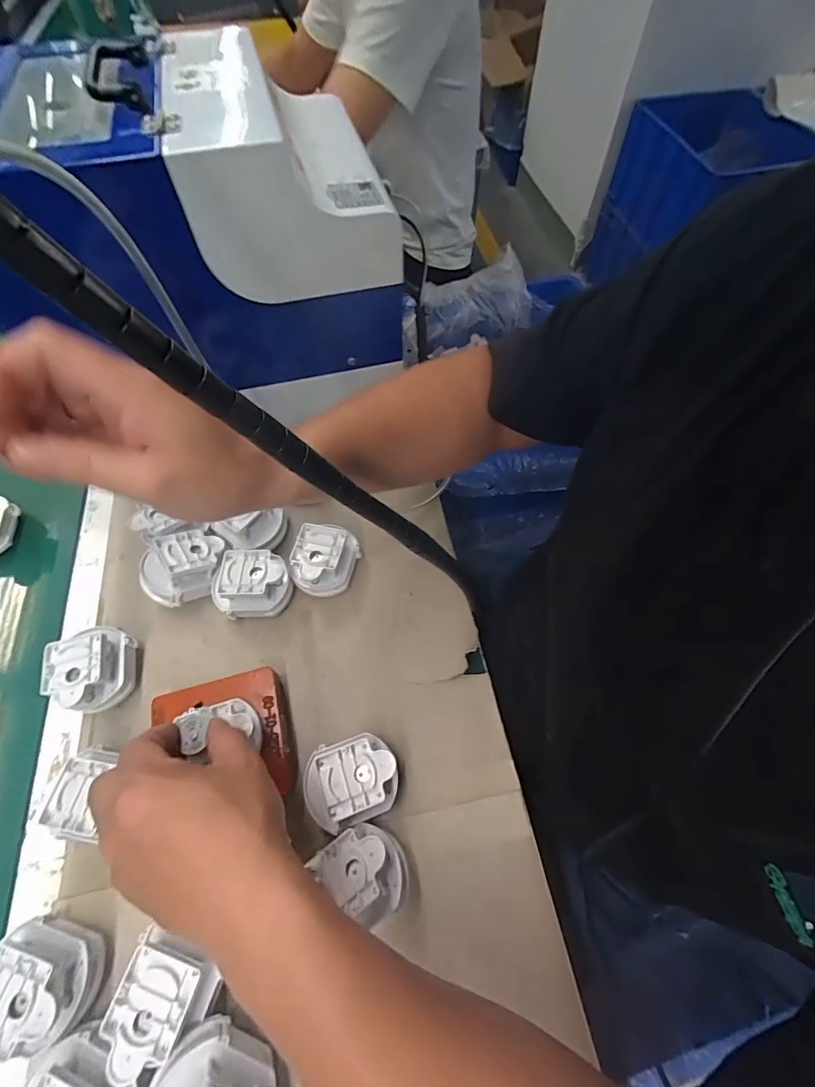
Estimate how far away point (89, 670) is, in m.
0.36
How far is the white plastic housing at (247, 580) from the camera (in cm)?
42.1
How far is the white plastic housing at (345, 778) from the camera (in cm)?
33.0
